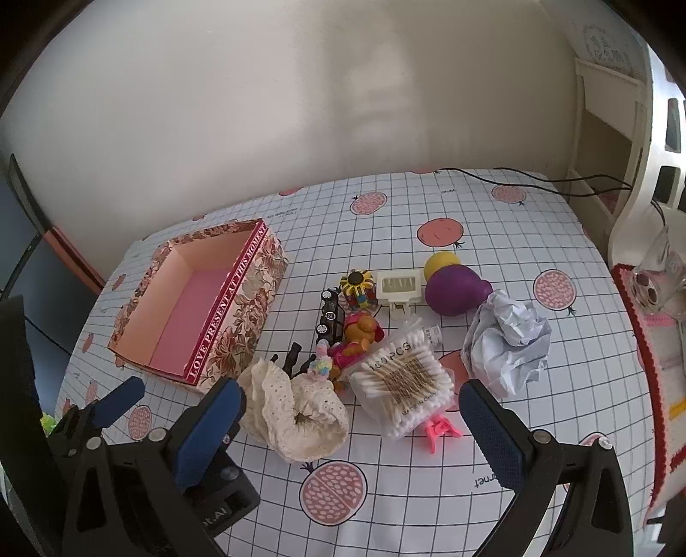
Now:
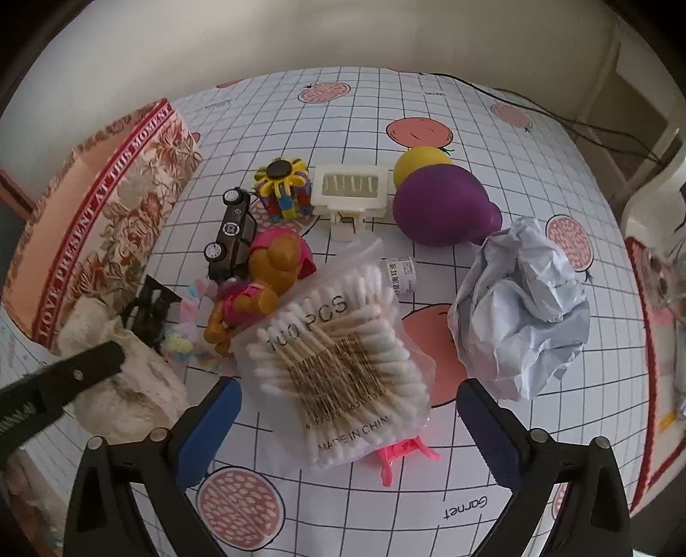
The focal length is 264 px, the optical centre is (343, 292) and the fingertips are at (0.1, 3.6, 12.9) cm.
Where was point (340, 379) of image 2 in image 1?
[410, 380]
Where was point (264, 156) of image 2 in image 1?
[336, 262]
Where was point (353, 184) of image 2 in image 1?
[400, 283]
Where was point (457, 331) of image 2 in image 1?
[467, 363]
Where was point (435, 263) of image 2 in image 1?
[454, 326]
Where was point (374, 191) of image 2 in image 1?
[413, 286]
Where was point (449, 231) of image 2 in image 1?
[459, 305]
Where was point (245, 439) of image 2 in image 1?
[343, 441]
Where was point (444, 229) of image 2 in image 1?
[454, 305]
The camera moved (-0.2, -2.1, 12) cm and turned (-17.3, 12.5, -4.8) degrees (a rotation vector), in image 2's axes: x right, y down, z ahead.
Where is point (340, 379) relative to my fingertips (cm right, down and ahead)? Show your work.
Same point in image 1: (410, 380)
Lens distortion: too large to triangulate
Estimated depth ≈ 11.3 cm
Right of the camera ≈ -0.1 cm
Down from the camera ≈ 3.9 cm
From the fingertips = (right, down, depth) − fingertips = (-0.1, 3.9, 11.3) − (0.1, 3.6, 12.9) = (-0.2, 0.3, -1.6) cm
Would the fingertips close on that exact spot? yes
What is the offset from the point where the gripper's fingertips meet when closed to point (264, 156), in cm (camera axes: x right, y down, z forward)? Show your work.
Same point in image 1: (336, 262)
Lens distortion: too large to triangulate
Estimated depth ≈ 24.4 cm
Right of the camera ≈ -8.4 cm
Down from the camera ≈ -14.5 cm
From the fingertips = (right, down, depth) − fingertips = (-8.4, -14.5, 24.4) − (0.1, 3.6, 12.9) = (-8.5, -18.1, 11.5) cm
Would the fingertips close on that exact spot? no
